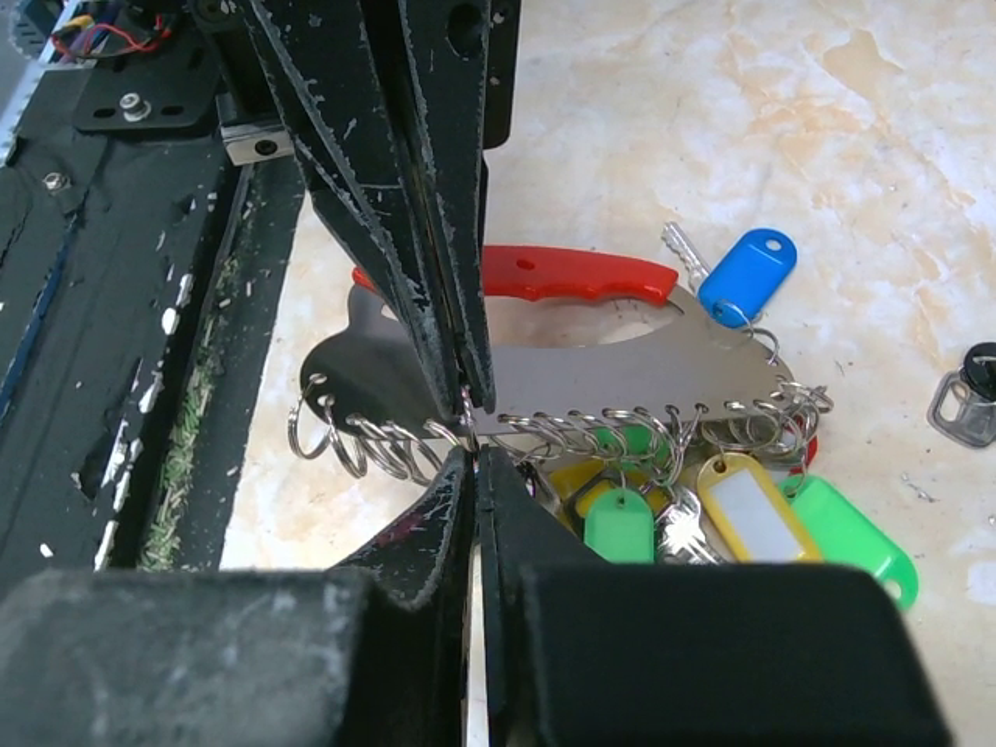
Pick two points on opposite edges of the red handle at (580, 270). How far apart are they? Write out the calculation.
Physical size ≈ 1.7 cm
Endpoints: (579, 298), (581, 251)
Size in the image = √((581 - 579)² + (298 - 251)²) = 47 px
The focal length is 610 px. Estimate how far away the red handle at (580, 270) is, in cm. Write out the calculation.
Distance = focal length · physical size / size in the image = 610 · 1.7 / 47 = 22.1 cm
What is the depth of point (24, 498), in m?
0.22
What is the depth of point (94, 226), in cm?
27.0
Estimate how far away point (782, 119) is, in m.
0.26
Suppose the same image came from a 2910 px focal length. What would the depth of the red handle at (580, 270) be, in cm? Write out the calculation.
Distance = focal length · physical size / size in the image = 2910 · 1.7 / 47 = 105.3 cm
